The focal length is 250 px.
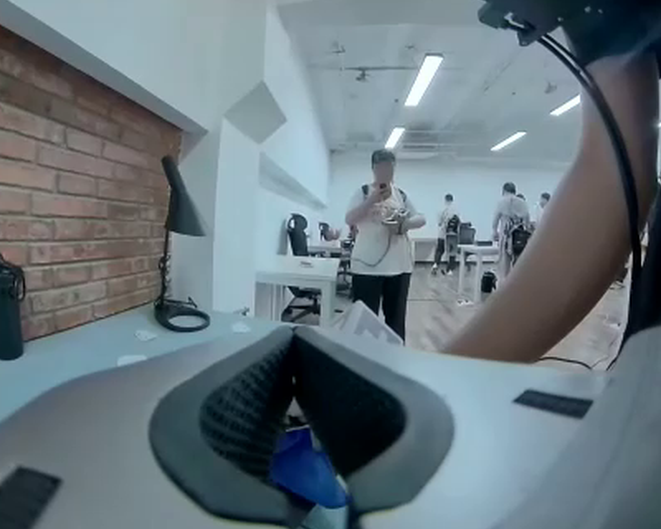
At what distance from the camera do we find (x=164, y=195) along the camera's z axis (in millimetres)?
775

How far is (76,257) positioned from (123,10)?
0.656m

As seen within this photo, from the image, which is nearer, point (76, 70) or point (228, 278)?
point (76, 70)

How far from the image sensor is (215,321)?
2.429ft

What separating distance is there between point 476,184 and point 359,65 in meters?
3.613

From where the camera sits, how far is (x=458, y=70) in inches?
98.51

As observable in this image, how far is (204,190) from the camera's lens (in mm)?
830

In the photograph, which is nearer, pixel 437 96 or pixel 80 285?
pixel 80 285

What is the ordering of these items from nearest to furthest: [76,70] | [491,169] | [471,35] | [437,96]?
1. [76,70]
2. [471,35]
3. [437,96]
4. [491,169]

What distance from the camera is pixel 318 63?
240.6 centimetres

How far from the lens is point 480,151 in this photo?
461.0 cm

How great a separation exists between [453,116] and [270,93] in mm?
4412

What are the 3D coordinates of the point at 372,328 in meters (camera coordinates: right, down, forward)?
(0.039, 0.060, 0.240)

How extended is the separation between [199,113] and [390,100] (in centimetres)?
365.9

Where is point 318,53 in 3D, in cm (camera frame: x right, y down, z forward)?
(-7.2, -241.2, 222.7)

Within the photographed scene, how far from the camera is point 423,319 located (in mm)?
2996

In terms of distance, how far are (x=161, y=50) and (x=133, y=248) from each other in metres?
0.636

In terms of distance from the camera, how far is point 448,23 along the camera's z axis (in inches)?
35.27

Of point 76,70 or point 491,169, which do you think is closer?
point 76,70

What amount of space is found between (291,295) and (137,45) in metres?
2.797

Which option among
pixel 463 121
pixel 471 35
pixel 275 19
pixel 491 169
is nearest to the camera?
pixel 275 19

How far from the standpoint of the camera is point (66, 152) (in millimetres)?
366

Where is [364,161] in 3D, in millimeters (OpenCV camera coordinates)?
(708, -1992, 4609)
